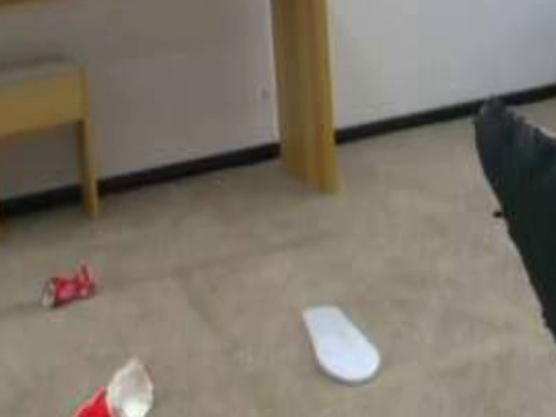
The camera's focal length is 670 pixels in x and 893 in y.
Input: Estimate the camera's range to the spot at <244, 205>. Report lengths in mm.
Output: 2135 mm from the camera.
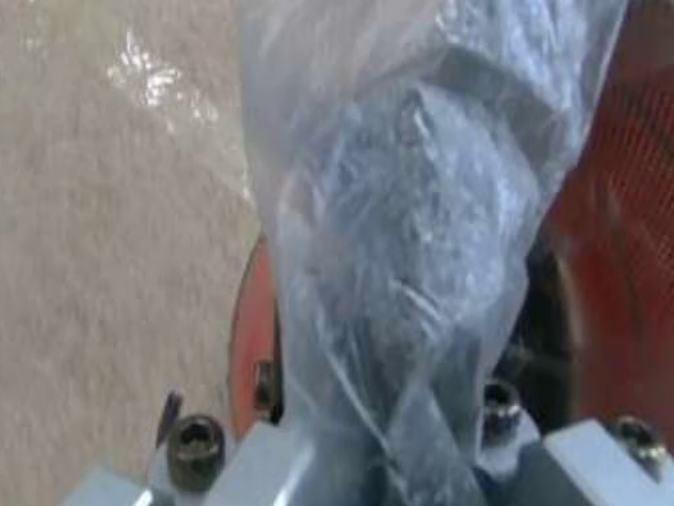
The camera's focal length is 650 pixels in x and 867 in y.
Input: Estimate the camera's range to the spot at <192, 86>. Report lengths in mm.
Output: 530 mm from the camera.
